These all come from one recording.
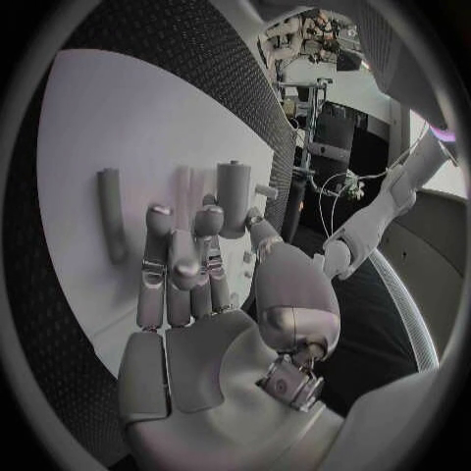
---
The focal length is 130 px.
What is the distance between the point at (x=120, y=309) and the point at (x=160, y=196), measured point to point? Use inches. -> 3.6
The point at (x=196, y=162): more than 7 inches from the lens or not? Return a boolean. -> false
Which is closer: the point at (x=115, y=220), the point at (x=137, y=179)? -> point at (x=115, y=220)
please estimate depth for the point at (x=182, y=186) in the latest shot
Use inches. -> 4.7
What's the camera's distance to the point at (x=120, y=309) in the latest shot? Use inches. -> 3.4
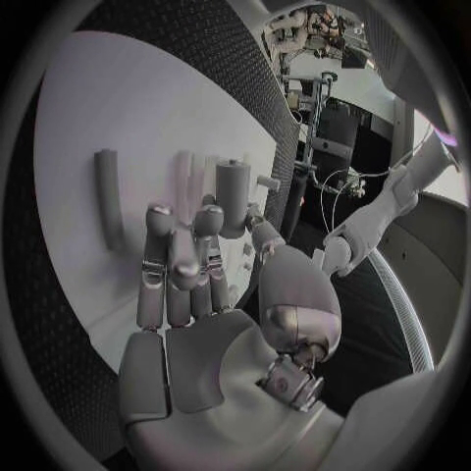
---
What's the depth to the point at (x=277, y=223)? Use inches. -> 23.1
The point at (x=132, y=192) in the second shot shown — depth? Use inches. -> 3.1
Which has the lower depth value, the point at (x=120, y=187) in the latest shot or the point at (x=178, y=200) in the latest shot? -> point at (x=120, y=187) in the latest shot
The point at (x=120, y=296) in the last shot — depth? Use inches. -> 3.4
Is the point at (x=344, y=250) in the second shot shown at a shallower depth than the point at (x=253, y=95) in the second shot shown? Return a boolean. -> false
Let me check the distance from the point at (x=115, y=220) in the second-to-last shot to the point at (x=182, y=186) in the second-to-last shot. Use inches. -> 2.8
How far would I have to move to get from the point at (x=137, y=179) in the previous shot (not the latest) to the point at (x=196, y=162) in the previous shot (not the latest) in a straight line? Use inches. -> 2.5
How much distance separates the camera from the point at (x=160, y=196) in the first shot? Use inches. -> 4.0
